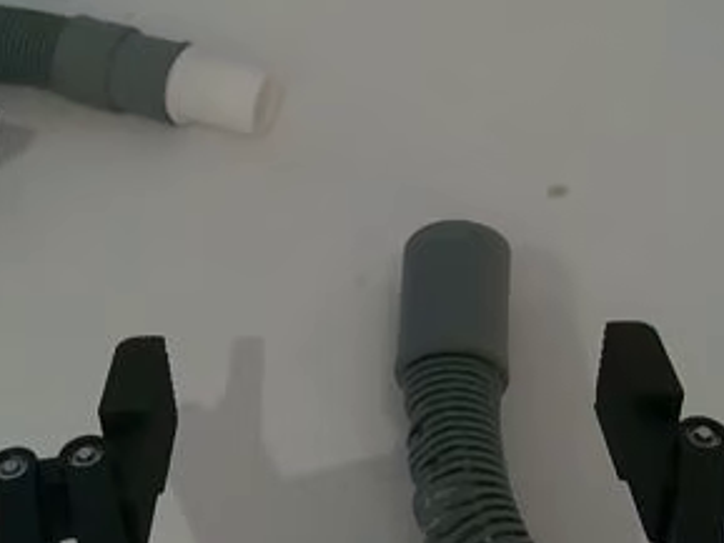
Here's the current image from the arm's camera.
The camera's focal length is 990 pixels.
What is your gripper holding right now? Nothing, its jaws are open.
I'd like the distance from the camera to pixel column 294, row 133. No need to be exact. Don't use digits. Two hundred eighty-three millimetres.
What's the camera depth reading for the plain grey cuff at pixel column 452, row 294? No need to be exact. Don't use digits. Two hundred twenty millimetres.
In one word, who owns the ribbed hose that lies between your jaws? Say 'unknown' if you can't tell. Unknown
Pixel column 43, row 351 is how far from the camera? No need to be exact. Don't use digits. Two hundred fifty-two millimetres.
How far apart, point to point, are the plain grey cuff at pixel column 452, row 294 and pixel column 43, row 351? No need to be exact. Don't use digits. One hundred eight millimetres.
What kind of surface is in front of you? It is a plain, pale surface with a small dark mark on it.
